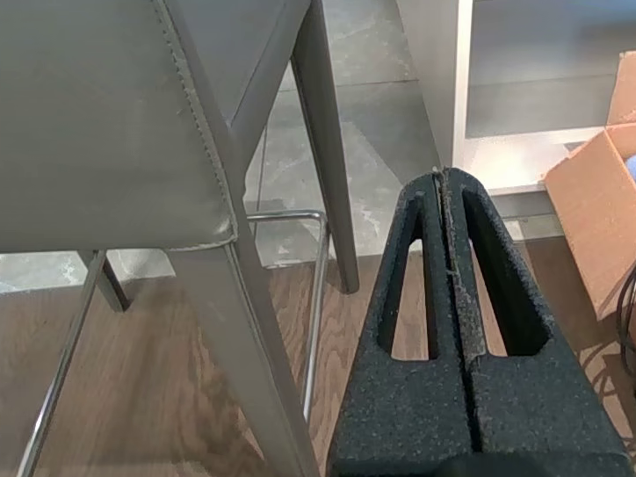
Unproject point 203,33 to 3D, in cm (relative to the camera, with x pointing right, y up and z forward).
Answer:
(-7.8, 14.2, 40.0)

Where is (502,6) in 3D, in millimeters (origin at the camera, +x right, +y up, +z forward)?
(369, 467, 1079)

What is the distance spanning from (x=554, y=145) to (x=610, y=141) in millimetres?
162

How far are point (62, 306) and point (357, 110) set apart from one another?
2.357 ft

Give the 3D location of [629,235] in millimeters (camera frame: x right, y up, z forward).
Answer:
(401, 2, 683)

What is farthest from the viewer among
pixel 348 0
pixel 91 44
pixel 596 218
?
pixel 348 0

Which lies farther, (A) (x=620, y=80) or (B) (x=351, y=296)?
(B) (x=351, y=296)

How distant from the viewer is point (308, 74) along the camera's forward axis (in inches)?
26.45

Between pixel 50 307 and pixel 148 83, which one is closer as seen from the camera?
pixel 148 83

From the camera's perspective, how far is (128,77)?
23.8cm

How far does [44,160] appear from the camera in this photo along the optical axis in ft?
0.88

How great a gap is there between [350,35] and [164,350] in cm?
104.5

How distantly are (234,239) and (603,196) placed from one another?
63.0 cm

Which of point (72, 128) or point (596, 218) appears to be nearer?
point (72, 128)

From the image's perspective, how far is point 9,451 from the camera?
83.9 centimetres

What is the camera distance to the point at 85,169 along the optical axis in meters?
0.27

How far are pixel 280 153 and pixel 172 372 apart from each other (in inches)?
20.79

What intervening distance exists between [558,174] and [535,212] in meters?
0.16

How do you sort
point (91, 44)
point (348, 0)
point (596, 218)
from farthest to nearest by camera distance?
point (348, 0) > point (596, 218) > point (91, 44)

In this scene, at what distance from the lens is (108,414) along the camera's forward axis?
2.801ft

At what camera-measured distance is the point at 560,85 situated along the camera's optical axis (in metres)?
1.08

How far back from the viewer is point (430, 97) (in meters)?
1.04

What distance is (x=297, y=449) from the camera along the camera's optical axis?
47.2cm
